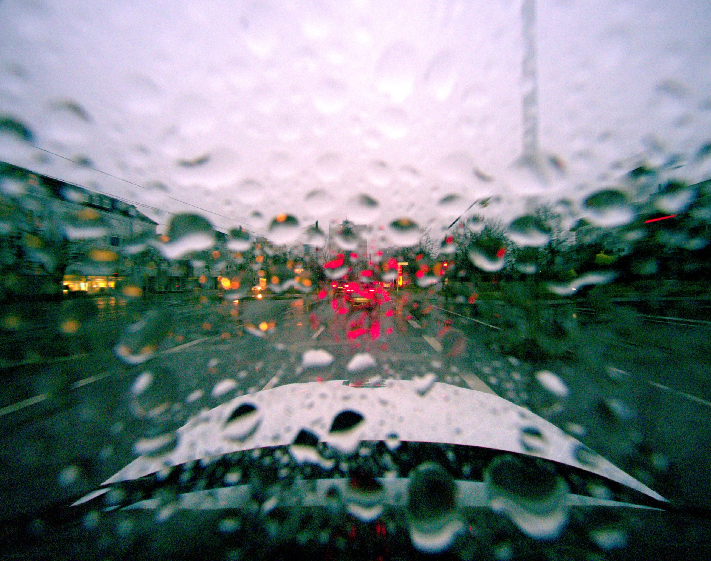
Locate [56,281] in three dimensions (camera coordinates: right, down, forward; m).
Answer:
(-37.39, 0.30, 32.71)

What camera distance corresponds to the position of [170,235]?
5261 cm

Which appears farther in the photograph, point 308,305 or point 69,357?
point 308,305

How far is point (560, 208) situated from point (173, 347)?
31.2 m

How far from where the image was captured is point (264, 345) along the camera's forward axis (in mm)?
6525

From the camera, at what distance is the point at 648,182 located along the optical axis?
5.81m

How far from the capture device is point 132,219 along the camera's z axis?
161 ft

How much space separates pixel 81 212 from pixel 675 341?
61.4 metres

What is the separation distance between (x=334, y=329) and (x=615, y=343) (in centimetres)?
984

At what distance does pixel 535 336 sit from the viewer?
580cm

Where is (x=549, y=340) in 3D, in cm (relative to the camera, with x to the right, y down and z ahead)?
(455, 147, 642)

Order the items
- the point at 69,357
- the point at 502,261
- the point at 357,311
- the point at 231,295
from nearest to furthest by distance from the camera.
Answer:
the point at 69,357 < the point at 357,311 < the point at 231,295 < the point at 502,261

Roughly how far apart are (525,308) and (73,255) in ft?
188

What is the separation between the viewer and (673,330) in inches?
220

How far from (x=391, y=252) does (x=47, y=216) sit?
4688 centimetres

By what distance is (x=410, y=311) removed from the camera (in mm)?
25929

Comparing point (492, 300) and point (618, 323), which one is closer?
point (618, 323)

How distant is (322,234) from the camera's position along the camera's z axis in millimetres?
35706

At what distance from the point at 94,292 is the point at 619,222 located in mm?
57653

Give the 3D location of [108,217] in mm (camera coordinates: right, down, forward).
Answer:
(-42376, -10144, 44741)

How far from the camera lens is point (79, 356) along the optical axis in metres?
5.61

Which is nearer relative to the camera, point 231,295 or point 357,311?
point 357,311

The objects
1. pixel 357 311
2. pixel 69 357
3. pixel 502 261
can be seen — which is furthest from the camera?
pixel 502 261
